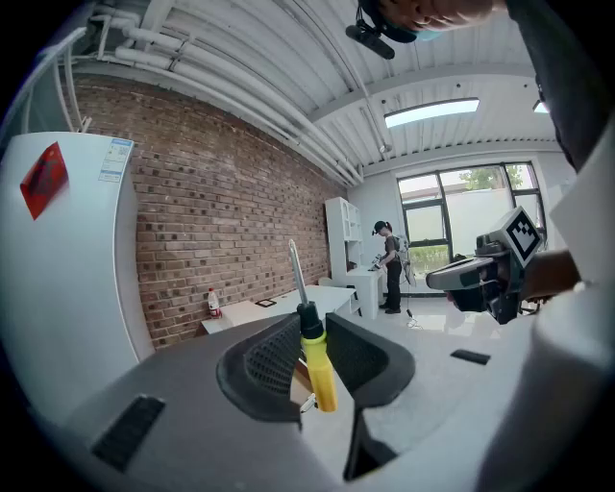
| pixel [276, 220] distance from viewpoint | 145 cm. |
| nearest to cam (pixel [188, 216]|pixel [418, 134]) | Pixel [188, 216]. |
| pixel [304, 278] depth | 172 cm. |
